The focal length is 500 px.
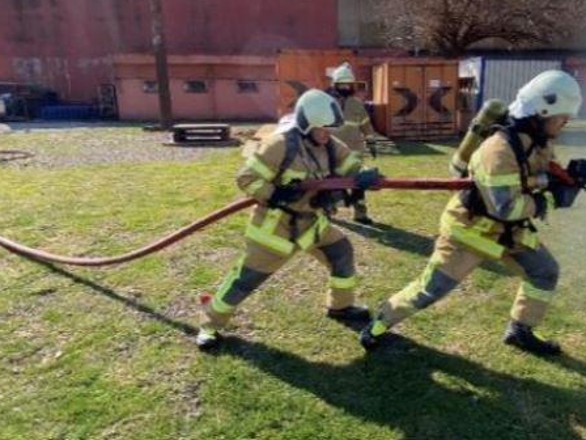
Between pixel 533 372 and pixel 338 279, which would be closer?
pixel 533 372

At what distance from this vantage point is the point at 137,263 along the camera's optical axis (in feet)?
19.0

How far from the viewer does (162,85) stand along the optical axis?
19.6m

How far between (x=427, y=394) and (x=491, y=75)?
1707cm

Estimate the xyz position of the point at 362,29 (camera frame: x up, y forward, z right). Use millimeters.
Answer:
(11036, 27712, 4050)

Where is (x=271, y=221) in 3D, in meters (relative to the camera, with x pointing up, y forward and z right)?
(0.00, 3.60, -0.13)

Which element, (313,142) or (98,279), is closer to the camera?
(313,142)

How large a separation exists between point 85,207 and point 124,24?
73.2 feet

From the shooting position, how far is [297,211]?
3612 millimetres

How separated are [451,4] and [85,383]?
1807 cm

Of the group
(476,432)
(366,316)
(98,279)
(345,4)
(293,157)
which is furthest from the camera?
(345,4)

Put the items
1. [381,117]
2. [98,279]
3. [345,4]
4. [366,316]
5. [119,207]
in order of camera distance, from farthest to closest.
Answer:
1. [345,4]
2. [381,117]
3. [119,207]
4. [98,279]
5. [366,316]

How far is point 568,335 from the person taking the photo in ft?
12.4

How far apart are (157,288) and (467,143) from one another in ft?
10.6

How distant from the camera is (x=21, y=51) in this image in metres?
27.6

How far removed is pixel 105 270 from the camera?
5675 mm

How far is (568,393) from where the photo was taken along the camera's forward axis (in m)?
3.11

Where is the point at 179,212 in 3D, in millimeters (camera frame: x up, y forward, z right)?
(137, 7836, -1612)

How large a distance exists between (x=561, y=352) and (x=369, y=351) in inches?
56.8

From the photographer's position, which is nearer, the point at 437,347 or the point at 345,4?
the point at 437,347

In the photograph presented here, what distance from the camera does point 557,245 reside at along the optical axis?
19.2 feet

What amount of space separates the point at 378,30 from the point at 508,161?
26.9 metres

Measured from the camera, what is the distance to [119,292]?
5136mm
